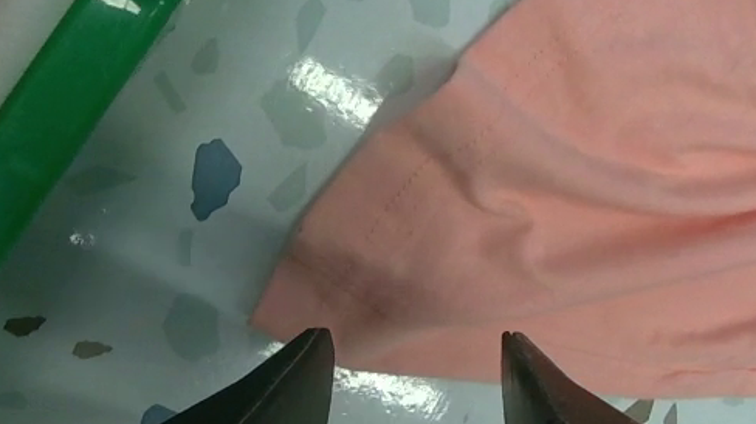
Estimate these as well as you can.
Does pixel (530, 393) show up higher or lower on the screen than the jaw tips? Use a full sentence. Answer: Pixel (530, 393) is lower in the shot.
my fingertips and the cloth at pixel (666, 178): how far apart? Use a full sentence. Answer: From the fingertips, the distance to the cloth at pixel (666, 178) comes to 11.8 cm.
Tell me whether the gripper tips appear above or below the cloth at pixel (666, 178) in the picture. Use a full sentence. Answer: In the picture, the gripper tips are below the cloth at pixel (666, 178).
